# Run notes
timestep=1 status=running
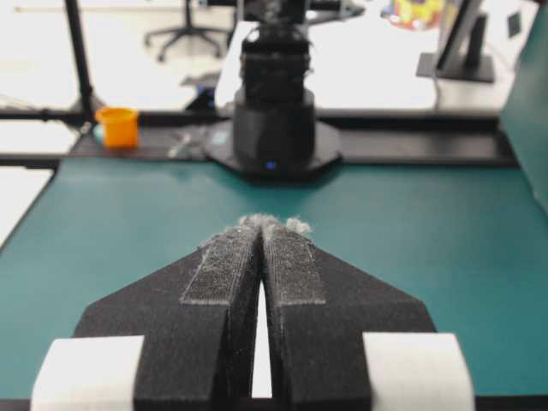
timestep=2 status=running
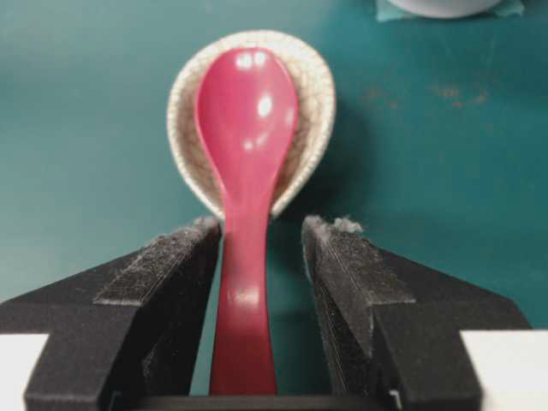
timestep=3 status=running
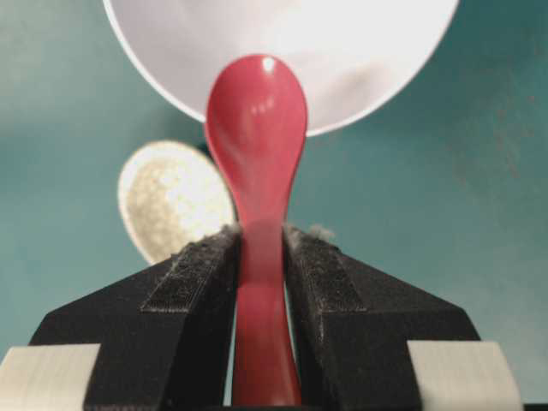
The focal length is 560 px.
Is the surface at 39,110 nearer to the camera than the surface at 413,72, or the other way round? The surface at 413,72
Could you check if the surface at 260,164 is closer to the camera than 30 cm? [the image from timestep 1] No
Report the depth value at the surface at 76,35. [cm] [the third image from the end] 97.6 cm
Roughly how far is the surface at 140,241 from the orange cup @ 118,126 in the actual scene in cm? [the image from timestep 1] 26.9 cm
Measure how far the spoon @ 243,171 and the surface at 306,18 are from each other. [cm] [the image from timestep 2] 11.2 cm
